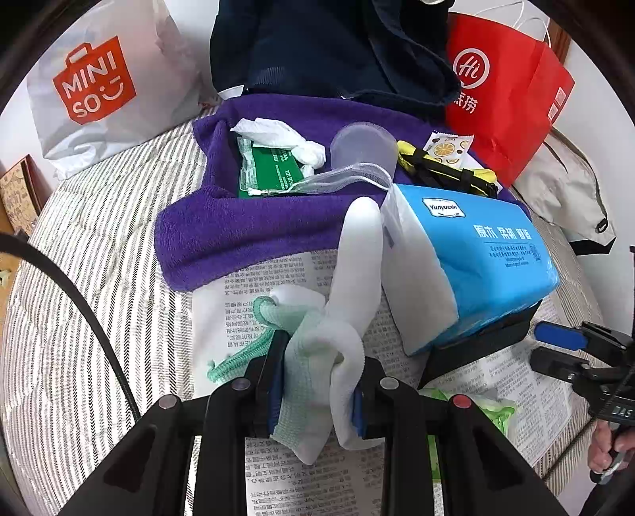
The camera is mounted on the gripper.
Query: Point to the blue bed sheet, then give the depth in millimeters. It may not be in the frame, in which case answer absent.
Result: absent
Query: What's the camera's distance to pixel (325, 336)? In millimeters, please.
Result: 79 millimetres
